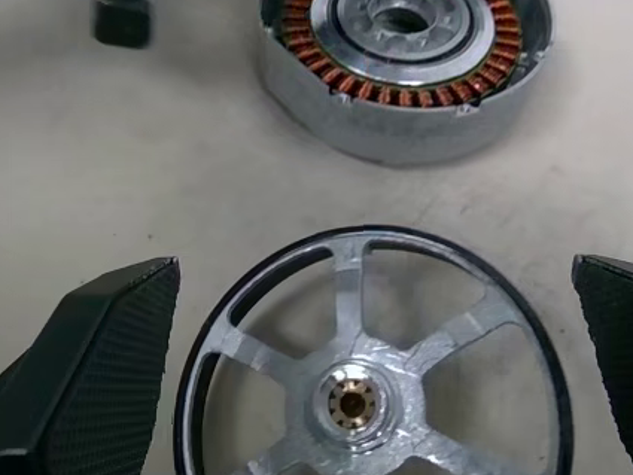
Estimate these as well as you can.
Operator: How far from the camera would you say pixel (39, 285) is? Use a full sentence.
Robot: The camera is separated from pixel (39, 285) by 6.2 in.
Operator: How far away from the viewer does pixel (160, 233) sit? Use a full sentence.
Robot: Relative to the camera, pixel (160, 233) sits at a depth of 6.6 in.
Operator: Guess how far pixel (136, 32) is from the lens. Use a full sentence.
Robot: In this image, the depth of pixel (136, 32) is roughly 5.9 in.
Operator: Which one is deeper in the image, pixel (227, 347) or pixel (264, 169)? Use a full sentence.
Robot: Checking pixel (264, 169) against pixel (227, 347), the farther from the camera turns out to be pixel (264, 169).
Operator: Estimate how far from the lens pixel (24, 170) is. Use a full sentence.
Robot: In camera coordinates, pixel (24, 170) has a depth of 6.9 in.
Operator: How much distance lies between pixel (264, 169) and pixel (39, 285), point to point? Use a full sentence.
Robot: The real-world distance between pixel (264, 169) and pixel (39, 285) is approximately 2.8 in.
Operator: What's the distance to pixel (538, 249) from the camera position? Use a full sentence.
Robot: The camera sees pixel (538, 249) at a depth of 6.5 in.
